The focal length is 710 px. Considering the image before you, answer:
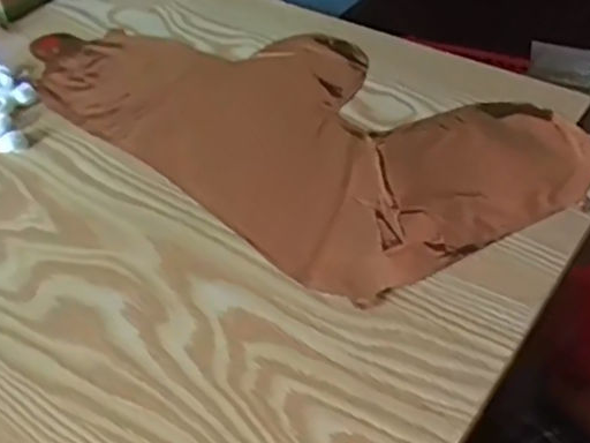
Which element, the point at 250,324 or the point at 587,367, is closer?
the point at 250,324

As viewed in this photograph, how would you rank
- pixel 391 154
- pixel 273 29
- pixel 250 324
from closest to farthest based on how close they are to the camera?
pixel 250 324, pixel 391 154, pixel 273 29

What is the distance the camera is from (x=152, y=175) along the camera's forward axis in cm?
48.9

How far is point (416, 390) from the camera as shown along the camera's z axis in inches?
13.94

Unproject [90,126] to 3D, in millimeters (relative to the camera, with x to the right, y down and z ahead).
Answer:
(-153, -71, 536)

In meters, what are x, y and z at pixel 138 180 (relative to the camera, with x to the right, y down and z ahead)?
(-0.107, -0.028, 0.488)

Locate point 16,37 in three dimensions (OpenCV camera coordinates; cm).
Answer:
(-24.7, -16.3, 63.6)

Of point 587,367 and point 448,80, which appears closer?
point 448,80

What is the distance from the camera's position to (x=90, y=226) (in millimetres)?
461

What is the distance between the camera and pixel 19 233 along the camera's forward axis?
1.511 ft

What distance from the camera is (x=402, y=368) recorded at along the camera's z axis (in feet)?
1.19

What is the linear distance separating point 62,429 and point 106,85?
12.08 inches

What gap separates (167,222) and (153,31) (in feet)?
0.80

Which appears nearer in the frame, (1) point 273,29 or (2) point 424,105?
(2) point 424,105

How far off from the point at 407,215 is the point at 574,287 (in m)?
0.38

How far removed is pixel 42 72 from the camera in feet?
1.95

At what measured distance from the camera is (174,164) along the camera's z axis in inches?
19.50

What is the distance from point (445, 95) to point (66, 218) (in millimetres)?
282

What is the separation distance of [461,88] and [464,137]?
51 millimetres

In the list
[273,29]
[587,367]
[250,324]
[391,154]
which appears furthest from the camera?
[587,367]

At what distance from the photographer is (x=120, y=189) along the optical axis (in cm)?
48.4

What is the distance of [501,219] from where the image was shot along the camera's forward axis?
43.1 centimetres

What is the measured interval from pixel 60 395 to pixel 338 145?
0.789 feet
